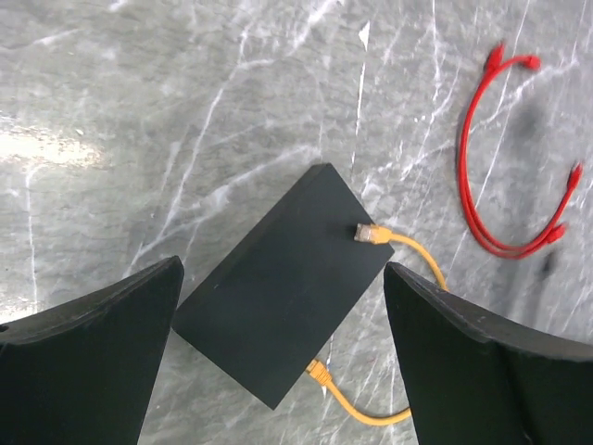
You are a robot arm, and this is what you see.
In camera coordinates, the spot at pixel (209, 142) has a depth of 251 millimeters.
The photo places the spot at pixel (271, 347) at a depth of 256 millimeters.
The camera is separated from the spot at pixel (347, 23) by 300 millimeters.
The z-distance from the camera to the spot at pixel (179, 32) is 237 millimeters.
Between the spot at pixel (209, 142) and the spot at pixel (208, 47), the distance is 64 millimeters.
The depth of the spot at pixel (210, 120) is 250 millimeters.
